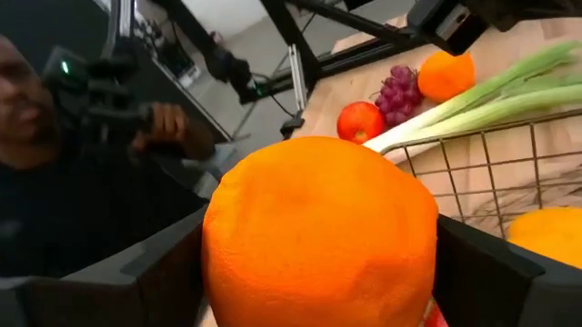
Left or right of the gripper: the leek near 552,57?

Right

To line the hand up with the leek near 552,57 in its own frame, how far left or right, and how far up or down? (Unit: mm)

Right by 318 millimetres and up by 54 millimetres

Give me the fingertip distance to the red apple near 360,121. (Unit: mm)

Around 347 millimetres

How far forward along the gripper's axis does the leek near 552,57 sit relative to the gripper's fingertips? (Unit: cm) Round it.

Around 29 centimetres

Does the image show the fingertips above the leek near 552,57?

No

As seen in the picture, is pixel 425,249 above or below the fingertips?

Below

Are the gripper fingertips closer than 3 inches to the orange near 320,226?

Yes

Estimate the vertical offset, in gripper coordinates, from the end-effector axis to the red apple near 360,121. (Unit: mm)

Down by 36 millimetres

